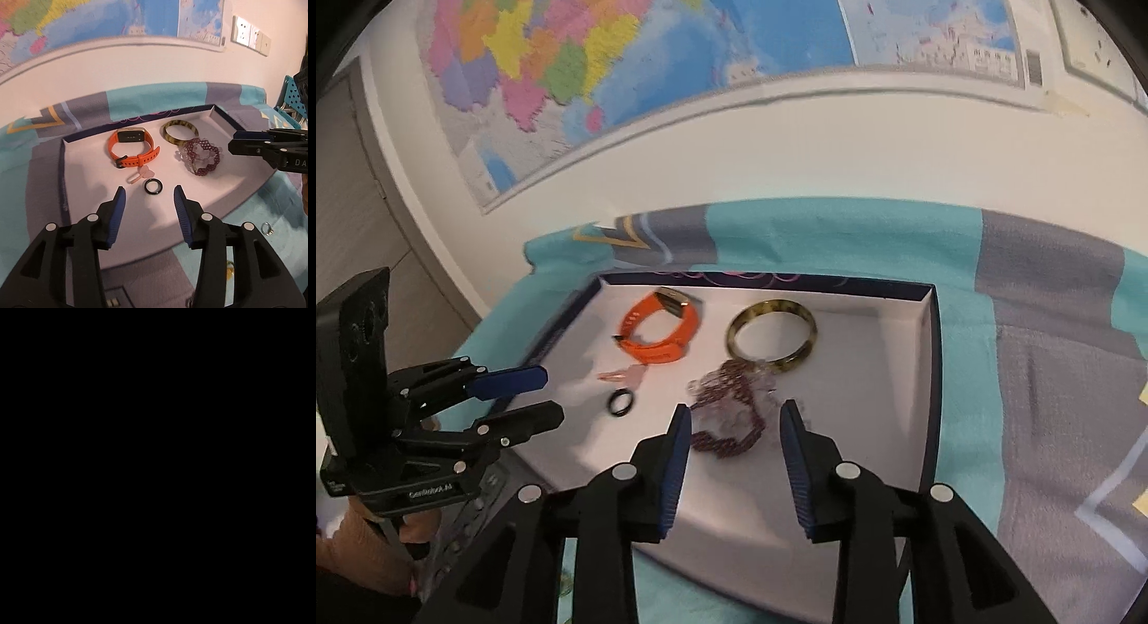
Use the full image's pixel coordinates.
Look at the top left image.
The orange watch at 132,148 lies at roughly 21.9 centimeters from the camera.
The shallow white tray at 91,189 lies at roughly 16.7 centimeters from the camera.
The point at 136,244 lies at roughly 12.9 centimeters from the camera.
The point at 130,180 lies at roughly 18.1 centimeters from the camera.
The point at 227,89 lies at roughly 36.8 centimeters from the camera.
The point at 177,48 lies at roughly 25.5 centimeters from the camera.
